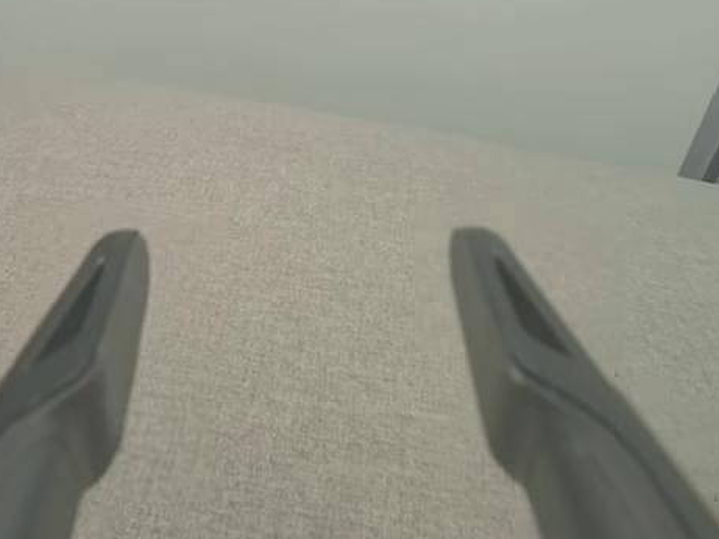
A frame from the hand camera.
how far away is the spot at pixel [331, 366] from the spot at pixel [56, 525]
Give it in meters. Reply in plain English.
The vector from the spot at pixel [56, 525] to the spot at pixel [331, 366] has a length of 0.209 m.
How long would a straight line from the spot at pixel [133, 176] to the spot at pixel [610, 117] be (meters)? Reply in plain English.
Taking depth into account, the spot at pixel [133, 176] and the spot at pixel [610, 117] are 0.553 m apart.
Need depth of the spot at pixel [492, 151] from the camera. Give it in meters. Reply in plain English.
The spot at pixel [492, 151] has a depth from the camera of 0.478 m.
what depth is the spot at pixel [492, 510] at
Give it in meters. Reply in plain English.
Looking through the camera, the spot at pixel [492, 510] is about 0.243 m away.
I need to know which is nearer the camera, the spot at pixel [331, 366] or the spot at pixel [56, 525]. Reply in plain English.
Between the spot at pixel [331, 366] and the spot at pixel [56, 525], the one closer to the camera is the spot at pixel [56, 525].
Compute the norm of the vector from the spot at pixel [492, 151] to the spot at pixel [492, 510]. Give it in meters. Reply in plain English.
The spot at pixel [492, 151] and the spot at pixel [492, 510] sit about 0.280 m from each other.
